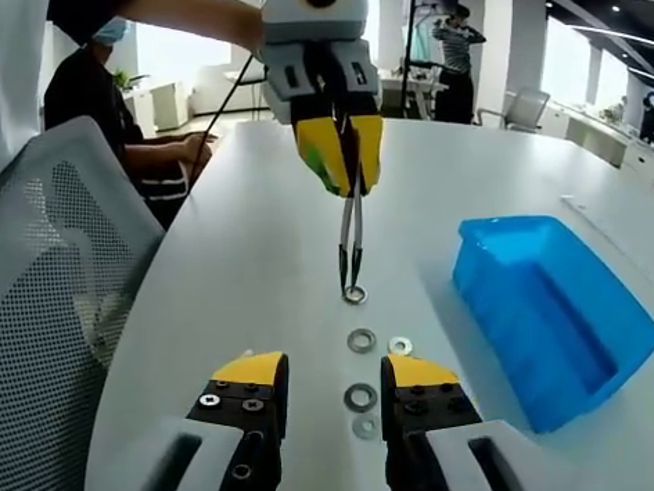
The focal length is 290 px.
How far from the camera would you say the washer located at column 356, row 293 is in millimeters?
Depth: 223 mm.
Checking: how far is the surface at column 552, row 351 from my camera right now in millimeters?
Approximately 116 mm.
Report the depth value at the surface at column 563, row 269. I need it in millimeters.
Close to 206 mm.
Please tell me the depth of the surface at column 402, row 282 as seen from the camera. I need it in millimeters.
Its depth is about 233 mm.
What's the depth to the surface at column 319, row 93 in millimeters?
The depth is 164 mm.
